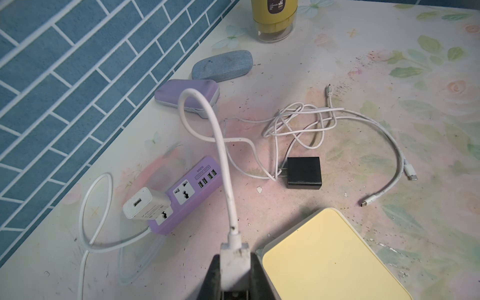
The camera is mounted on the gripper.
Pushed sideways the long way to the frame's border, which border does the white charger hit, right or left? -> right
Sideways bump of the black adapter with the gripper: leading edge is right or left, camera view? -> right
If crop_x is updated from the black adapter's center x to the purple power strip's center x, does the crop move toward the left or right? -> left
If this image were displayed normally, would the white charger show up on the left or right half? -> left
